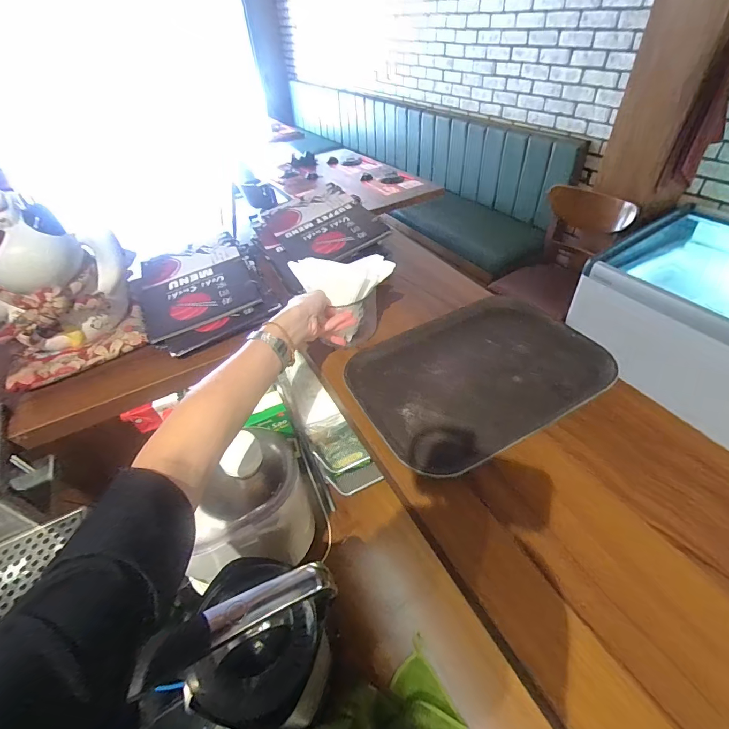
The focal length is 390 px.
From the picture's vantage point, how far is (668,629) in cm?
34.3

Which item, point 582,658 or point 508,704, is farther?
point 508,704

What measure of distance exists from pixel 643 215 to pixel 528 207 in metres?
0.860

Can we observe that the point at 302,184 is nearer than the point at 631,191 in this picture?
No

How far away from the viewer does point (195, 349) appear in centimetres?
64.4

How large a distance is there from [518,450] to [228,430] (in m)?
0.335

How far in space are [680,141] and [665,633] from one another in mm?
1899

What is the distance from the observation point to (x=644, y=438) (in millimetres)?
473

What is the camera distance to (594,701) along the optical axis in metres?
0.315

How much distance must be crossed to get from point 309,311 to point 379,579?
0.503m

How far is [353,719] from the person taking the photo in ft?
1.810

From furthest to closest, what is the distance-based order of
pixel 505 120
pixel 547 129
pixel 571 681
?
pixel 505 120
pixel 547 129
pixel 571 681

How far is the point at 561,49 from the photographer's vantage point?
6.524ft

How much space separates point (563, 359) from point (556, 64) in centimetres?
224.8

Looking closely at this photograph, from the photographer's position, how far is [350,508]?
80.6 centimetres

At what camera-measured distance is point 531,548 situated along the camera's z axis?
1.309 feet

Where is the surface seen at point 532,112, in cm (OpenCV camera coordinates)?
(97.9, -146.4, 226.2)

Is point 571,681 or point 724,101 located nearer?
point 571,681

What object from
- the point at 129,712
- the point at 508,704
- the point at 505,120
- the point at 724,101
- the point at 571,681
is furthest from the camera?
the point at 505,120

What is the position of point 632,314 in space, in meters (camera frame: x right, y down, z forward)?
(1.059, -0.198, 1.537)

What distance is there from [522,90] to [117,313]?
101.67 inches

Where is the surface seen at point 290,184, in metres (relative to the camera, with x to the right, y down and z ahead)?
(-0.502, -1.228, 2.652)

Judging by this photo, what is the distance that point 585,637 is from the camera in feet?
1.129
